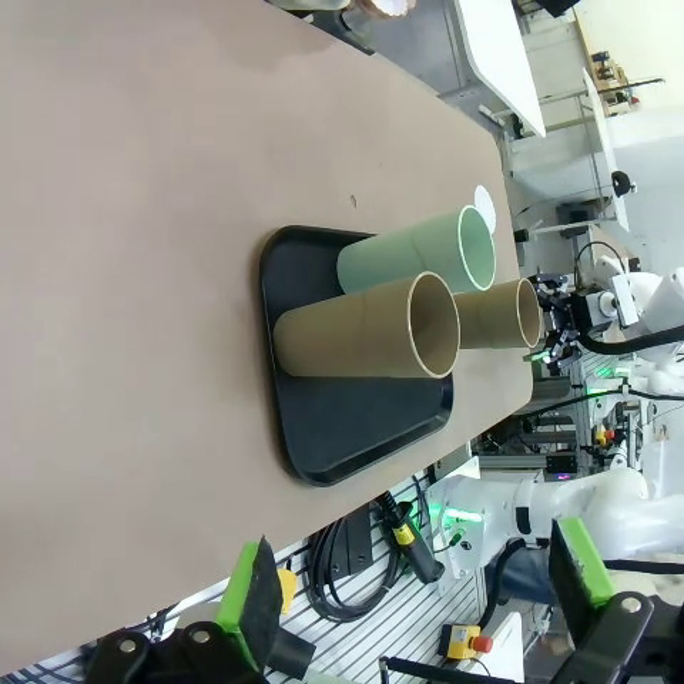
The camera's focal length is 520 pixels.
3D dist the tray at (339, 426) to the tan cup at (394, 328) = 0.199m
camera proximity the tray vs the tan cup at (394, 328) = The tan cup
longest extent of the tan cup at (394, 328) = 0.169m
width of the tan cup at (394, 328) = 0.071m
